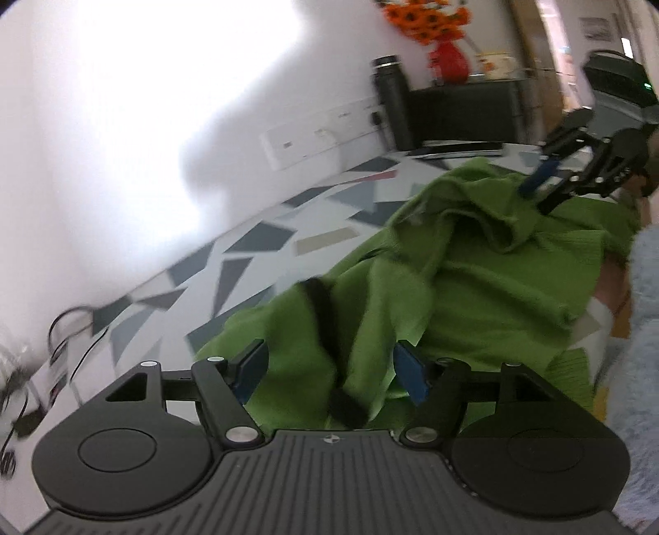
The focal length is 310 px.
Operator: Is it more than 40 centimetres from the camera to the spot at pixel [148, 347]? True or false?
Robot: false
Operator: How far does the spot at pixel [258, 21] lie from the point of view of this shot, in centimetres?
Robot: 47.7 centimetres
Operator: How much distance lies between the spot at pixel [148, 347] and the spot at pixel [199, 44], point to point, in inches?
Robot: 21.7 inches
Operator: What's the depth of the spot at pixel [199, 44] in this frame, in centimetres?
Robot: 43.5 centimetres
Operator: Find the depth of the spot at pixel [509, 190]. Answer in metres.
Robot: 0.250 metres
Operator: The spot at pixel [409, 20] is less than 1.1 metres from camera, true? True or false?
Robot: true
